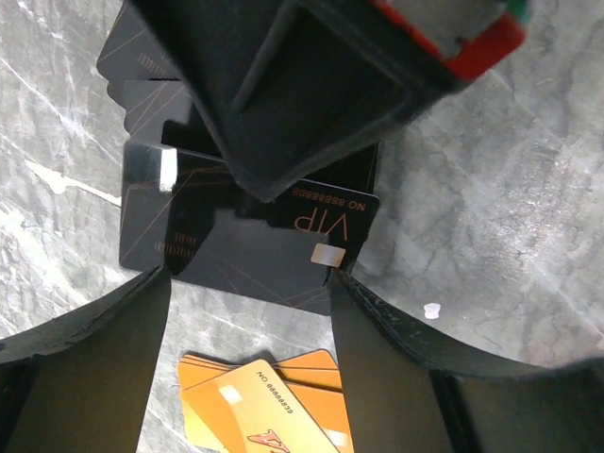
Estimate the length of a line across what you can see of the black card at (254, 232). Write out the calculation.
Real size ≈ 8.2 cm
Opposite edges: (122, 201), (356, 256)
Size in pixels = √((356 - 122)² + (256 - 201)²) = 240 px
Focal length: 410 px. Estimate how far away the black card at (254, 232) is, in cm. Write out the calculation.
Distance = focal length × real size / size in pixels = 410 × 8.2 / 240 = 14.0 cm
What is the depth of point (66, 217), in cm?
18.1
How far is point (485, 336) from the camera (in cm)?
14.6
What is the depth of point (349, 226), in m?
0.134
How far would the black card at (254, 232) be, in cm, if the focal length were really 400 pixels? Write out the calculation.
Distance = focal length × real size / size in pixels = 400 × 8.2 / 240 = 13.7 cm
